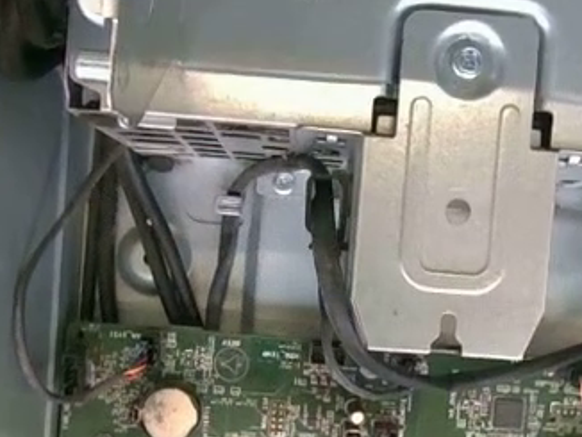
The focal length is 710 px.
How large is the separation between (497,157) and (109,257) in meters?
0.155

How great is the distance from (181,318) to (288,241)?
49mm

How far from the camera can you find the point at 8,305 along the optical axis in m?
0.209

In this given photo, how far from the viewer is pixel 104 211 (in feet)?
0.879

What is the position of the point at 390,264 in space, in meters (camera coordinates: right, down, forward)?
(0.024, 0.011, 0.173)

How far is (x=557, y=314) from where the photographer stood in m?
0.267

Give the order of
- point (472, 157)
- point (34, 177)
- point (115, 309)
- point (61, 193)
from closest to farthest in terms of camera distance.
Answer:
point (472, 157), point (34, 177), point (61, 193), point (115, 309)

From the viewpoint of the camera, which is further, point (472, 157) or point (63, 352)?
point (63, 352)

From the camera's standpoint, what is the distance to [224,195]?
26.7 centimetres

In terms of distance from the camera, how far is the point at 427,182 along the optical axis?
0.569 feet

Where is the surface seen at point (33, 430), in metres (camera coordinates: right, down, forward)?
(-0.086, 0.071, 0.234)

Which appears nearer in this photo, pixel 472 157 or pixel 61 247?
pixel 472 157

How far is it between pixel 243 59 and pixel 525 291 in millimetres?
89

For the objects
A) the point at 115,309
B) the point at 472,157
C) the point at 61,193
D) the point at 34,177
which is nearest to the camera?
the point at 472,157

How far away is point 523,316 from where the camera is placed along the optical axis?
0.563 ft

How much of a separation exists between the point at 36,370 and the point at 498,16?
177 mm

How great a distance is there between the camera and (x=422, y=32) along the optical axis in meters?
0.175

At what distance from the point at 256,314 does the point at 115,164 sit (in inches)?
2.97

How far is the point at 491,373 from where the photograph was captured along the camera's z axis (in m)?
0.244

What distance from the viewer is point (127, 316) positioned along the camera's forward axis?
10.71 inches

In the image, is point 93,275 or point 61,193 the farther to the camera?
point 93,275

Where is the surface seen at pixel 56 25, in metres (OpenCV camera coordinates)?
(-0.055, -0.045, 0.173)

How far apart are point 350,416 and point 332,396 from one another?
1.3 cm
